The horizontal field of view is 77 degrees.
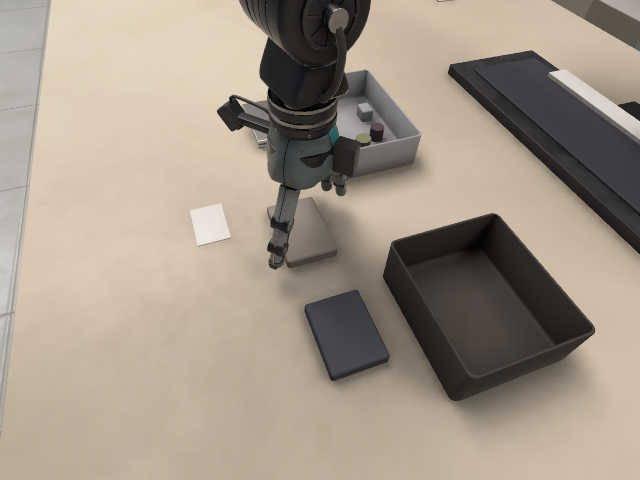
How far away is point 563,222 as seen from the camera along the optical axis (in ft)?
1.677

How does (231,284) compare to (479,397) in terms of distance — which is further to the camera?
(231,284)

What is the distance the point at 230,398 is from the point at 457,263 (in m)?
0.281

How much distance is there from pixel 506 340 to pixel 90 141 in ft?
1.977

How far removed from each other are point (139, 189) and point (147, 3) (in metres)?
0.601

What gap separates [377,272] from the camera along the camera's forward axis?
45.6cm

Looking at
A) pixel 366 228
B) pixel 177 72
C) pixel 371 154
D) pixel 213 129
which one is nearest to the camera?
pixel 366 228

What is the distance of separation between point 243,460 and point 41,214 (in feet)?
1.271

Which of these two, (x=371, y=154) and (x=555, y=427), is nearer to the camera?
(x=555, y=427)

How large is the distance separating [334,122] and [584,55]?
0.723 metres

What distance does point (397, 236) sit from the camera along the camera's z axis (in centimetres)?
49.0

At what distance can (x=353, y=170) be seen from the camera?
36.7 cm

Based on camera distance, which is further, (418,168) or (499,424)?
(418,168)

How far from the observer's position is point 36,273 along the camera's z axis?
1.456 feet

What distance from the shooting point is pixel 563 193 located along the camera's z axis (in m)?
0.545

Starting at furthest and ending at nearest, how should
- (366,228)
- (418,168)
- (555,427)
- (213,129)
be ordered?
1. (213,129)
2. (418,168)
3. (366,228)
4. (555,427)

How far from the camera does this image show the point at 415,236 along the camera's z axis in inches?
16.26

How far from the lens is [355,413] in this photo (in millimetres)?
360

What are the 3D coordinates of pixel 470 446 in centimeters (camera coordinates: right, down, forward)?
(12.8, 17.6, 34.5)

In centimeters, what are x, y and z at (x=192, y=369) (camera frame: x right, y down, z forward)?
(-12.0, 12.2, 38.1)

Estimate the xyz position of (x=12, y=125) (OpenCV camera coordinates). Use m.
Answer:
(-1.407, -0.524, 1.853)

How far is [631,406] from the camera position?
0.370 m

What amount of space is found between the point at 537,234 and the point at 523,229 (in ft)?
0.055
